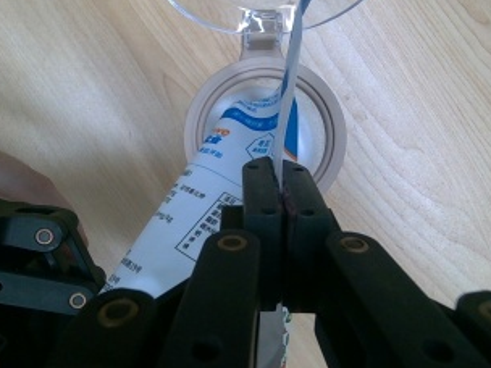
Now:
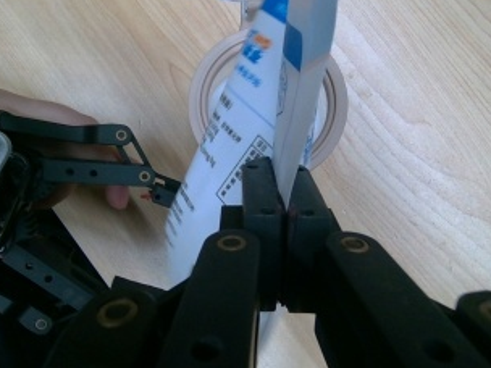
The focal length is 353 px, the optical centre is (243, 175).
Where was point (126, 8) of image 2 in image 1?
[120, 13]
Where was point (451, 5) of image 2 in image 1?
[450, 32]
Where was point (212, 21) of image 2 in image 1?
[209, 33]
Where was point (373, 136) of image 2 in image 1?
[366, 159]
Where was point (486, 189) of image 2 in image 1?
[472, 217]
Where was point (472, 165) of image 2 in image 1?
[460, 193]
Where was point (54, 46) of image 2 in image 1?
[42, 48]
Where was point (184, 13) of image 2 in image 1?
[181, 22]
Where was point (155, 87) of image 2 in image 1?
[148, 98]
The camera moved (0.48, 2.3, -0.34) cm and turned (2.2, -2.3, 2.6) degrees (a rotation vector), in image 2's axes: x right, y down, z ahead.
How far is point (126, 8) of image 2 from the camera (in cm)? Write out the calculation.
Match in image 1: (120, 13)
Lens distortion: small
With the camera's turn undone = (120, 13) rotated by (-2.2, 2.3, -2.6) degrees = (131, 36)
Shift in y = 36 - 8 = 28 px
Pixels from centre = 36 - 175 = -139 px
Depth = (focal length · move down - pixels from centre · move ahead) / shift = (353 · 2.3 - (-139) · (-0.34)) / 28 = (811.9 - 47.26) / 28 = 764.64 / 28 = 27.3 cm
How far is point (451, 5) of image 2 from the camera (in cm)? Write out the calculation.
Match in image 1: (450, 32)
Lens distortion: small
With the camera's turn undone = (450, 32) rotated by (-2.2, 2.3, -2.6) degrees = (460, 35)
Shift in y = 35 - 5 = 30 px
Pixels from centre = 35 - 175 = -140 px
Depth = (focal length · move down - pixels from centre · move ahead) / shift = (353 · 2.3 - (-140) · (-0.34)) / 30 = (811.9 - 47.6) / 30 = 764.3 / 30 = 25.5 cm
